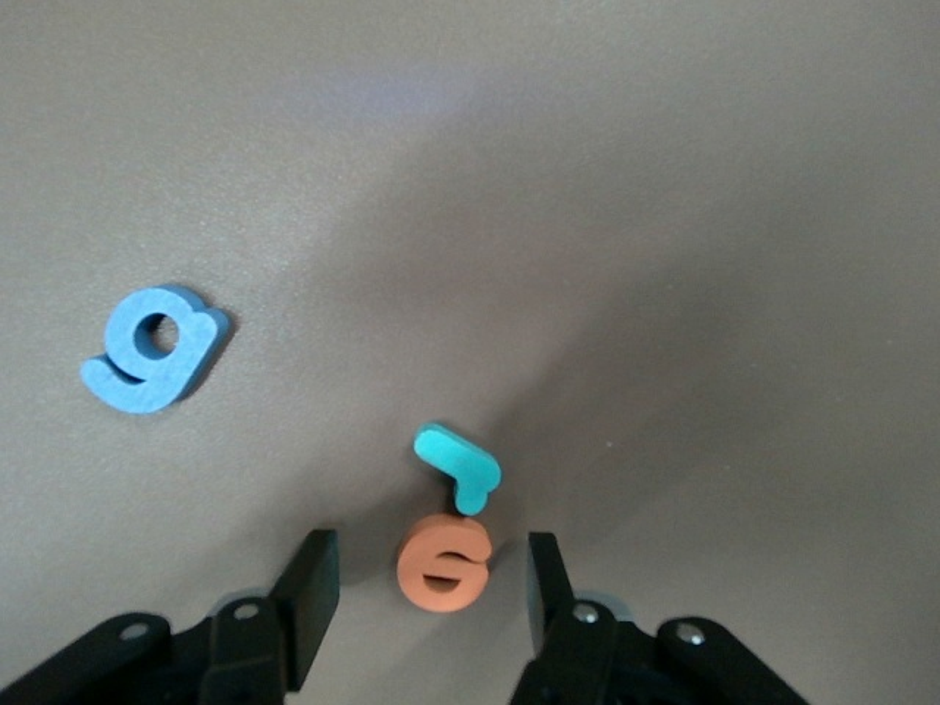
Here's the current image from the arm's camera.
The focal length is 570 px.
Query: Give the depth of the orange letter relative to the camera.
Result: 0.160 m
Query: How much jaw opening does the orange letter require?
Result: 0.024 m
